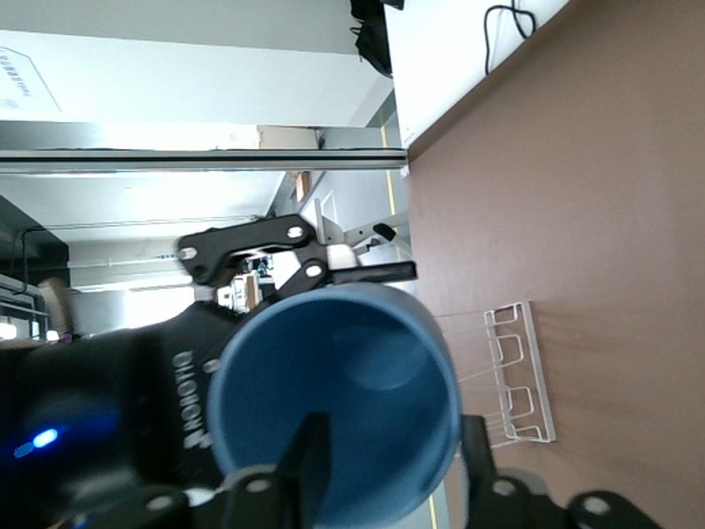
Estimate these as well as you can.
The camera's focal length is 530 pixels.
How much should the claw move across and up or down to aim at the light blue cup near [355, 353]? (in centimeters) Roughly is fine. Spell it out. two centimetres to the left; one centimetre up
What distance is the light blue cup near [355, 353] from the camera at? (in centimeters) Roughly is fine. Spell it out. twenty-one centimetres
